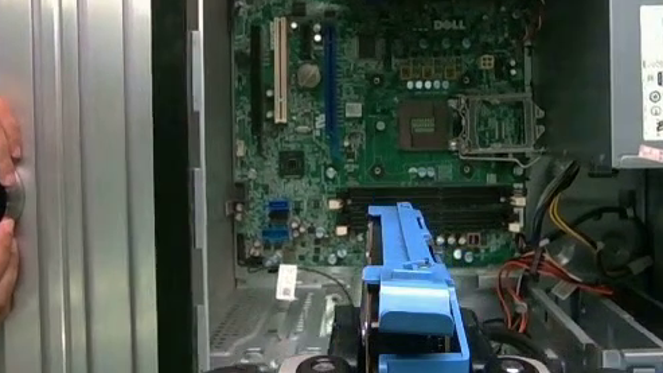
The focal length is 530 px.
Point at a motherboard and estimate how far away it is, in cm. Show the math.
Location: (370, 103)
Edge pixels: (234, 123), (538, 123)
Apparent span = 538 - 234 = 304 px
Physical span ≈ 24.7 cm
Depth = focal length * physical span / apparent span = 530 * 24.7 / 304 = 43.1 cm
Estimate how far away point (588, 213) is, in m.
0.455
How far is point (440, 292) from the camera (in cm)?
12.7
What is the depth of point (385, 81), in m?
0.444
